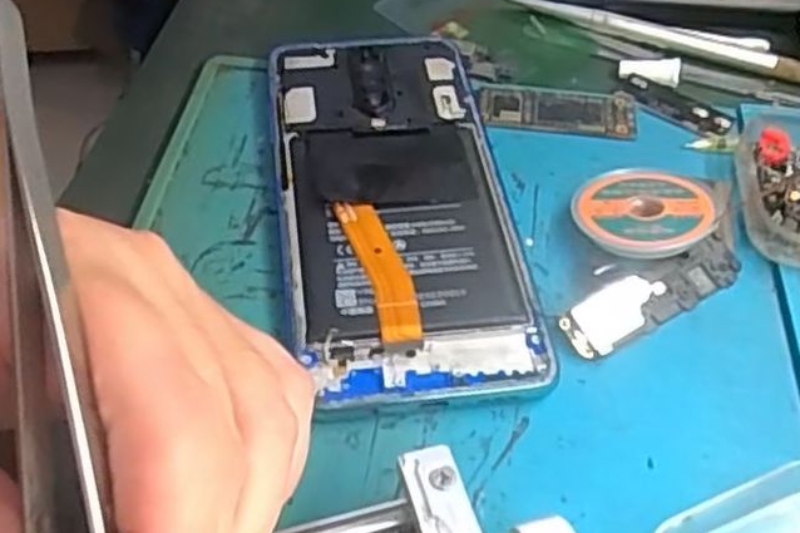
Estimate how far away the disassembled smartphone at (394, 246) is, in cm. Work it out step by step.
Edge pixels: (410, 37), (410, 401)
Actual span parallel to the image plane ≈ 12.2 cm
Apparent span = 401 - 37 = 364 px
Focal length ≈ 880 px
Depth = focal length × actual span / apparent span = 880 × 12.2 / 364 = 29.5 cm
